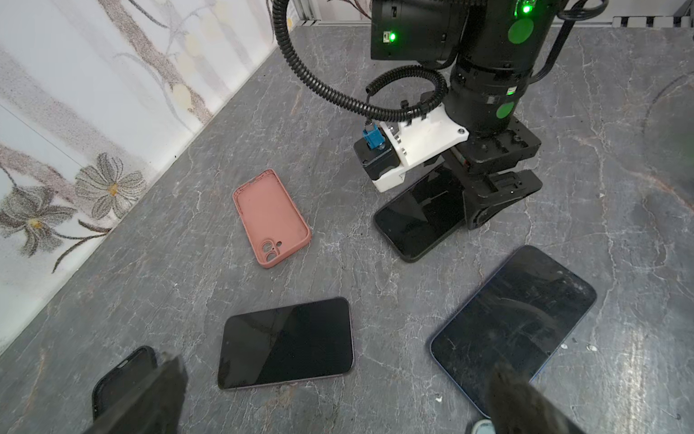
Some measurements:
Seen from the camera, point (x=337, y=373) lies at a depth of 297 mm.
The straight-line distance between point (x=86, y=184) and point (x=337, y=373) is 502 mm.
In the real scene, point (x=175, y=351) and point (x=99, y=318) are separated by 148 mm, point to point.
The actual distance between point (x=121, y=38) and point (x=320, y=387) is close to 580 mm.
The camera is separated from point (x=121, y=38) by 473 mm.
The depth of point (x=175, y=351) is 358 mm.
